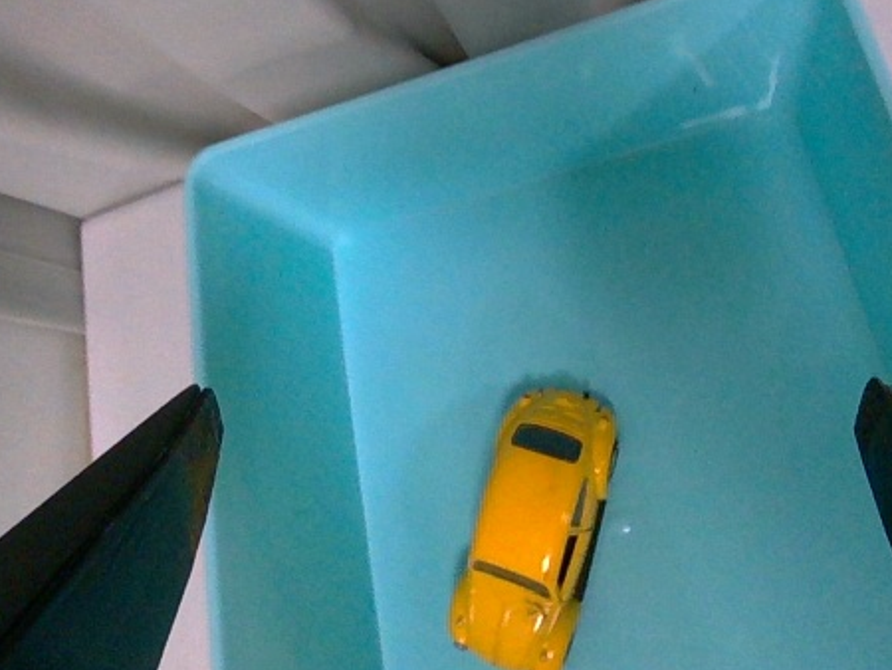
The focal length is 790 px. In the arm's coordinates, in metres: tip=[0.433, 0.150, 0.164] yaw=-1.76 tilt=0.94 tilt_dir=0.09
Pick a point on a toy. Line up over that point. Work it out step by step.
Toy: pixel (522, 589)
Going straight down, the gripper lands at: (678, 485)
Offset right in the picture ≈ -0.055 m
Offset up in the picture ≈ -0.037 m
Picture right, in the arm's axes = (cos(yaw), sin(yaw)) = (cos(-1.76), sin(-1.76)) = (-0.188, -0.982)
Picture up, in the arm's axes = (-sin(yaw), cos(yaw)) = (0.982, -0.188)
Move = offset right × picture right + offset up × picture up = -0.055 × (-0.188, -0.982) + (-0.037) × (0.982, -0.188) = (-0.026, 0.061) m
Goal = tip + move = (0.433, 0.150) + (-0.026, 0.061) = (0.407, 0.211) m
Distance to move = √((-0.026)² + 0.061²) = 0.066 m
Lined up to begin with (within 0.02 m)? 0.066 ≥ 0.02, so no
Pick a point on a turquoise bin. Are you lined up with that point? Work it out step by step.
Turquoise bin: pixel (663, 205)
Going straight down, the gripper lands at: (678, 485)
Offset right in the picture ≈ 0.004 m
Offset up in the picture ≈ 0.116 m
Picture right, in the arm's axes = (cos(yaw), sin(yaw)) = (cos(-1.76), sin(-1.76)) = (-0.188, -0.982)
Picture up, in the arm's axes = (-sin(yaw), cos(yaw)) = (0.982, -0.188)
Move = offset right × picture right + offset up × picture up = 0.004 × (-0.188, -0.982) + 0.116 × (0.982, -0.188) = (0.113, -0.026) m
Goal = tip + move = (0.433, 0.150) + (0.113, -0.026) = (0.546, 0.124) m
Distance to move = √(0.113² + (-0.026)²) = 0.116 m
Lined up (within 0.02 m)? 0.116 ≥ 0.02, so no
